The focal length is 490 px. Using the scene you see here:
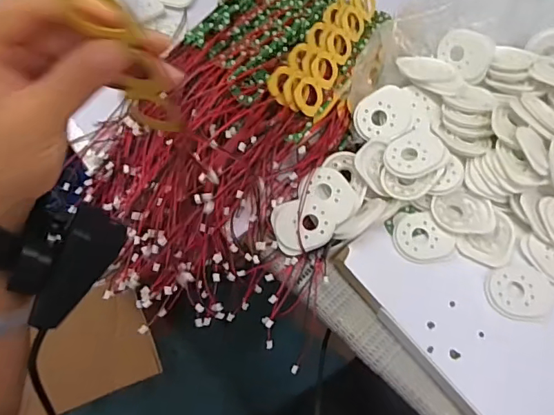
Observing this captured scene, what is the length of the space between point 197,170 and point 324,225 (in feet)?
0.418

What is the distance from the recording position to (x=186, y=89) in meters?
0.461

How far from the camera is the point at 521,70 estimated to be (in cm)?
49.1

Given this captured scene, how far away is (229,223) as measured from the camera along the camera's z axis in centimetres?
45.6

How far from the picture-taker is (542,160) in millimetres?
441

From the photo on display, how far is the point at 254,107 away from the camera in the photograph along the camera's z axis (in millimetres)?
462

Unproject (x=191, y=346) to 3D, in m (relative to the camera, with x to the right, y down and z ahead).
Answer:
(-0.195, 0.318, 1.133)

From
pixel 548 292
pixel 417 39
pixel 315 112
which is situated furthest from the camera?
pixel 417 39

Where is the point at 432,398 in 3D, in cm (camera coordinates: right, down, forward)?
(13.1, 16.2, 41.3)

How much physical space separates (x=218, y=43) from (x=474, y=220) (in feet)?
0.976

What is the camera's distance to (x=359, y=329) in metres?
0.439

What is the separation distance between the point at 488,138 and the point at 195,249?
0.296 metres

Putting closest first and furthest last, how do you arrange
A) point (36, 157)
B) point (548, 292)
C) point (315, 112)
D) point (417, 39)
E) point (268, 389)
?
1. point (36, 157)
2. point (548, 292)
3. point (315, 112)
4. point (417, 39)
5. point (268, 389)

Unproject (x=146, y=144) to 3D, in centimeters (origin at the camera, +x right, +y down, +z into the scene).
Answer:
(-12.0, -5.8, 45.8)

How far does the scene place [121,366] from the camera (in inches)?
31.75

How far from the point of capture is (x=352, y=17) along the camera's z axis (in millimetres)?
532

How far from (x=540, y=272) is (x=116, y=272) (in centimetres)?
37.5

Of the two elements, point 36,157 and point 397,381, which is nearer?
point 36,157

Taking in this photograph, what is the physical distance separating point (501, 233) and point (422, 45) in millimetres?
222

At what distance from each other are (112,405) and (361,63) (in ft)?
3.103

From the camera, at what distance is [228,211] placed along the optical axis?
45.8cm

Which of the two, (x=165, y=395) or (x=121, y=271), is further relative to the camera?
(x=165, y=395)
